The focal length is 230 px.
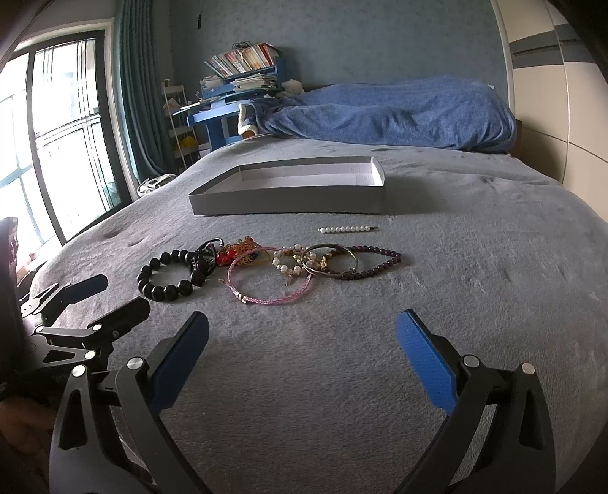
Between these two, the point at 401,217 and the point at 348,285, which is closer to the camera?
the point at 348,285

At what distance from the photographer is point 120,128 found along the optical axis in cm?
136.4

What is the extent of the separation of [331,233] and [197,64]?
2.459 meters

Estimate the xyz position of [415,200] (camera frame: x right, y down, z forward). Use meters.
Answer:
(0.169, -0.073, 0.315)

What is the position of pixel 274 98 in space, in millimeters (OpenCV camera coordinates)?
(-163, -931, 1229)

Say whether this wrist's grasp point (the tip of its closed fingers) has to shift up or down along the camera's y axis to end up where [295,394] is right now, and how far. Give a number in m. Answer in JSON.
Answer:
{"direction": "down", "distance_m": 0.041}

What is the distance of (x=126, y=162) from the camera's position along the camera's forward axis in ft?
5.074

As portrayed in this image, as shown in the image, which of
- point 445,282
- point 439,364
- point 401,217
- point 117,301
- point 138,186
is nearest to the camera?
point 439,364

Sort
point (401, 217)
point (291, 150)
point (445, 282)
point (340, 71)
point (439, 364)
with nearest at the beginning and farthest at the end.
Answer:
point (439, 364) < point (445, 282) < point (401, 217) < point (291, 150) < point (340, 71)

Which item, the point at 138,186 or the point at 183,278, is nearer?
the point at 183,278

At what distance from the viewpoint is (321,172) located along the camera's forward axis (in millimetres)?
450

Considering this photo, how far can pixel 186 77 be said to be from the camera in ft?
5.473

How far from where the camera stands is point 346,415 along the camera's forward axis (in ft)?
0.309

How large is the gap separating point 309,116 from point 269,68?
0.879 m

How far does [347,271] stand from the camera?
19.5 centimetres

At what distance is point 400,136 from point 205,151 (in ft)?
5.756

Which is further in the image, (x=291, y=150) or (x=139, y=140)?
(x=139, y=140)

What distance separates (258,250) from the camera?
220 mm

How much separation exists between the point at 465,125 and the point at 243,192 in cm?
95.7

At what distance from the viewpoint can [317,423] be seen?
0.092 meters

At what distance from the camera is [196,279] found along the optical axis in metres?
0.196

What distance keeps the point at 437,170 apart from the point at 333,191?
364 millimetres

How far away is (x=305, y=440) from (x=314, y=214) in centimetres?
25.8

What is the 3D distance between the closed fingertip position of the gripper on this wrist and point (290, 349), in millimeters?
27

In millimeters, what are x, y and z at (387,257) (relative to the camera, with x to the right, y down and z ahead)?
(80, 7, 208)

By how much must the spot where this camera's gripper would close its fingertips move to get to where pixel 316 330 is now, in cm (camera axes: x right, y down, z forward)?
(0.9, 1.6, 1.6)

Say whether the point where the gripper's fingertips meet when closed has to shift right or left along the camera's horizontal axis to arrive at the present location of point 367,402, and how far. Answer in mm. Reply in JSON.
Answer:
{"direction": "right", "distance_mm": 33}
